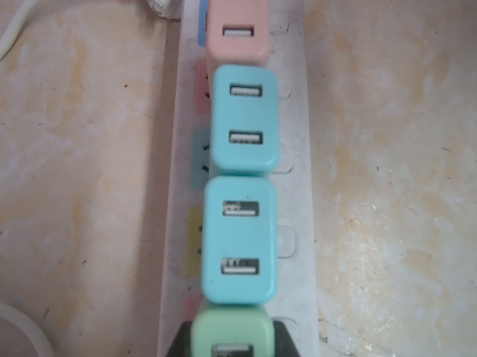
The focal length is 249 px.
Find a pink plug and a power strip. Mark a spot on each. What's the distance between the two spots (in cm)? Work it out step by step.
Pink plug: at (238, 15), depth ≈ 10.0 cm
Power strip: at (295, 206), depth ≈ 13.1 cm
Difference in the image plane ≈ 8.0 cm
Depth difference = 13.1 - 10.0 = 3.1 cm
Distance = √(difference in the image plane² + depth difference²) = √(8.0² + 3.1²) = 8.6 cm
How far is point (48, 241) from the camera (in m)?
0.16
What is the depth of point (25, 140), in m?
0.17
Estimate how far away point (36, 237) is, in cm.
15.8
